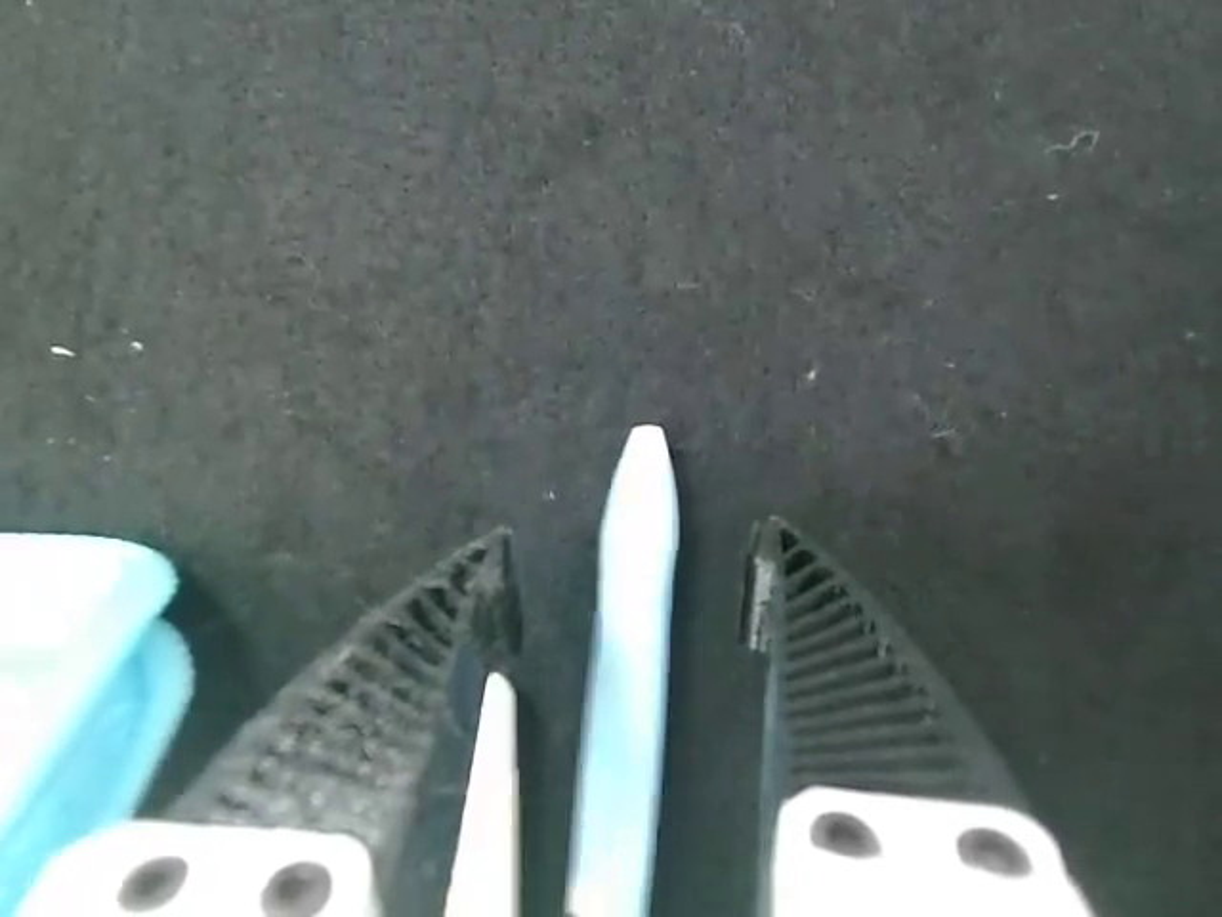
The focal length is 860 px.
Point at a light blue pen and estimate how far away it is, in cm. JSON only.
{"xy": [638, 539], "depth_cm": 14.4}
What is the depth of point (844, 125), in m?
0.154
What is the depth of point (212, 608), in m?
0.157
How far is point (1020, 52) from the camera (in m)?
0.153
